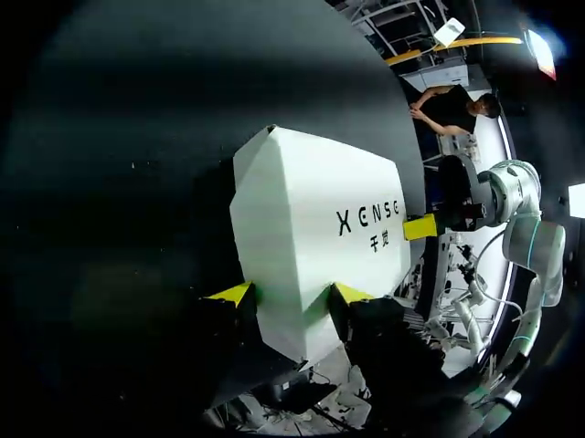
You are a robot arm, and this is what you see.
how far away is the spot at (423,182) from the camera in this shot Around 55.6 centimeters.
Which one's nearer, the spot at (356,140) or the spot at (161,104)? The spot at (161,104).
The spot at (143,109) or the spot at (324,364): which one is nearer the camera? The spot at (143,109).
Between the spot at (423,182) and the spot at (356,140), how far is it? Around 49.2 centimeters.
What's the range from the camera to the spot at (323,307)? Around 10.3 centimeters.
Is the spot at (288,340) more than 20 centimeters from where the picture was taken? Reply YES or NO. NO.
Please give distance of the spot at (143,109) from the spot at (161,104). Around 1.2 centimeters.
